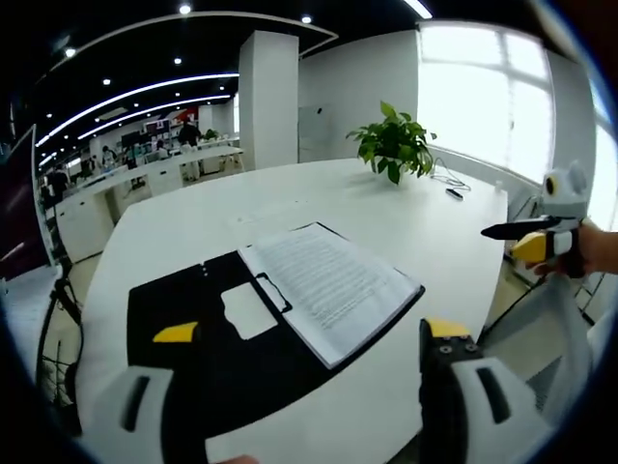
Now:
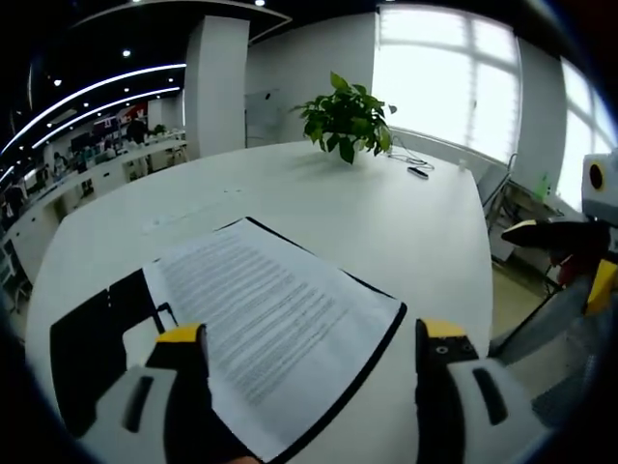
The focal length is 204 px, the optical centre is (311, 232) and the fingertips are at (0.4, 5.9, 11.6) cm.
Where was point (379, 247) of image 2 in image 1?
[413, 251]
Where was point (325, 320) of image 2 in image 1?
[374, 286]
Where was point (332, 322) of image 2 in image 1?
[378, 287]
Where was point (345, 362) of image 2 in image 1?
[384, 310]
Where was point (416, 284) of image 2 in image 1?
[435, 276]
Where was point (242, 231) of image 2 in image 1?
[316, 231]
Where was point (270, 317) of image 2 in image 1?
[340, 282]
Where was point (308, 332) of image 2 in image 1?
[363, 291]
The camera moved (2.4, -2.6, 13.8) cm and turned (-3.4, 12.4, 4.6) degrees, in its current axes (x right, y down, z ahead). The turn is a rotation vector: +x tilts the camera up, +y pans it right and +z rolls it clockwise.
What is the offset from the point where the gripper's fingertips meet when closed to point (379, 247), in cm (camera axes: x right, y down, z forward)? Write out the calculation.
Same point in image 1: (413, 251)
Lens distortion: too large to triangulate
Estimated depth ≈ 32.3 cm
Right of the camera ≈ 11.4 cm
Down from the camera ≈ 2.6 cm
From the fingertips = (right, down, depth) − fingertips = (11.4, 2.6, 32.3) − (0.4, 5.9, 11.6) = (11.0, -3.3, 20.7) cm
Is that point where the fingertips would close? no
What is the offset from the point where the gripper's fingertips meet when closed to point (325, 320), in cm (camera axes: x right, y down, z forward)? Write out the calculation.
Same point in image 1: (374, 286)
Lens distortion: small
Without the rotation = (374, 286) rotated by (3.4, -12.4, -4.6) degrees = (331, 268)
Shift in y = 268 − 320 = -52 px
Pixels from centre = 268 − 232 = 36 px
Depth = (focal length × move down − pixels from centre × move ahead) ÷ shift = (204 × (-2.6) − 36 × 13.8) ÷ (-52) = (-530.4 − 496.8) ÷ (-52) = -1027.2 ÷ (-52) = 19.8 cm
Right of the camera ≈ 1.5 cm
Down from the camera ≈ 9.2 cm
From the fingertips = (right, down, depth) − fingertips = (1.5, 9.2, 19.8) − (0.4, 5.9, 11.6) = (1.1, 3.3, 8.2) cm
Is that point where the fingertips would close? no
